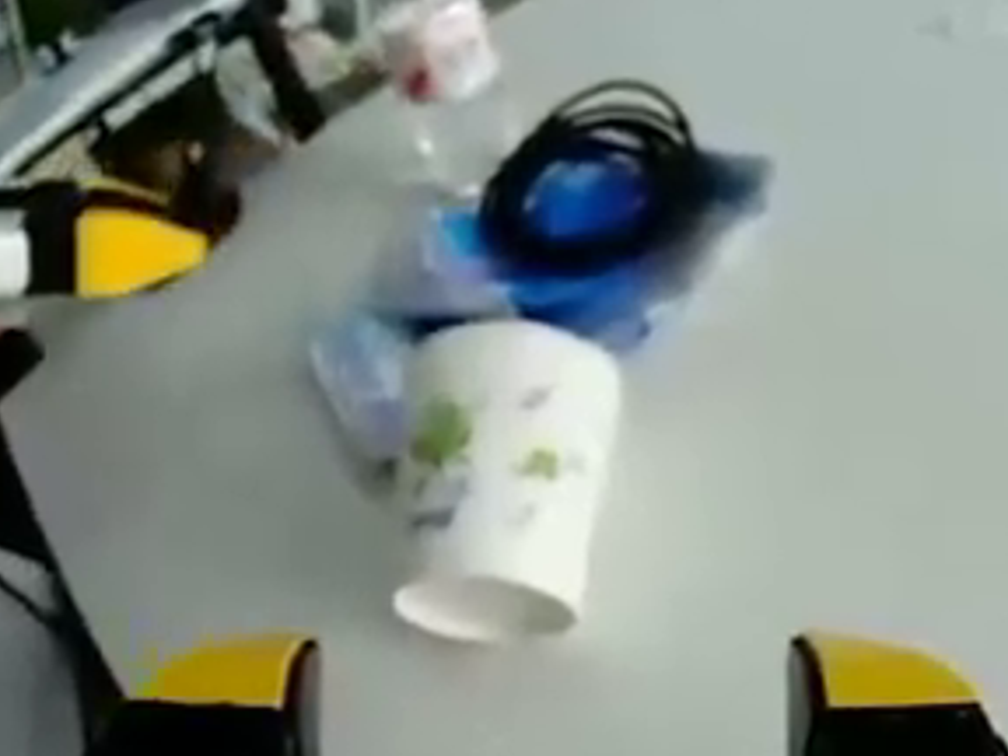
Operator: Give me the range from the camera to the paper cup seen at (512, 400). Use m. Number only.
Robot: 0.212
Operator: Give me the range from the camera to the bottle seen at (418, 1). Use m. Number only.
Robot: 0.363
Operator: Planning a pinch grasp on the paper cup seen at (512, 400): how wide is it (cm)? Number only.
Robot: 5.8
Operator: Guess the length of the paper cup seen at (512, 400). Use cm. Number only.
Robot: 10.1
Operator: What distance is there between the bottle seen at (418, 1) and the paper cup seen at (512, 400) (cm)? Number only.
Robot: 24.7
